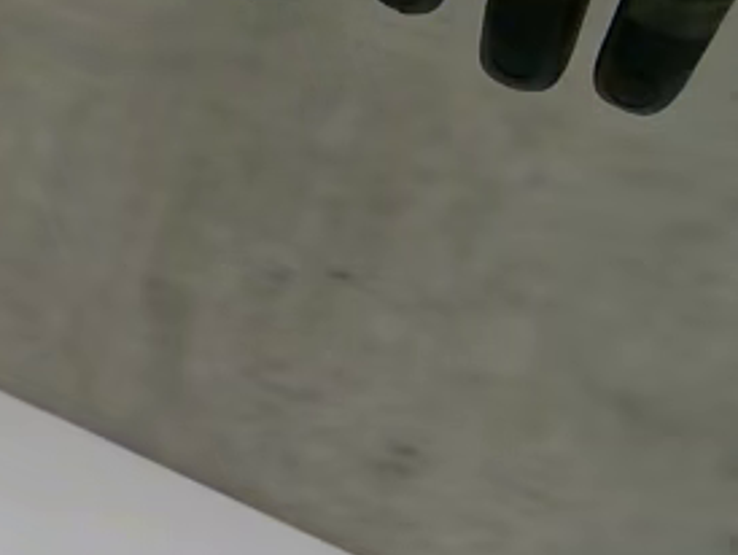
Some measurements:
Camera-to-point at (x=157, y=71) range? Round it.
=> 70 cm
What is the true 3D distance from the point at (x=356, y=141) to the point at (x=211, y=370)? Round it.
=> 18 cm
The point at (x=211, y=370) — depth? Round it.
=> 71 cm
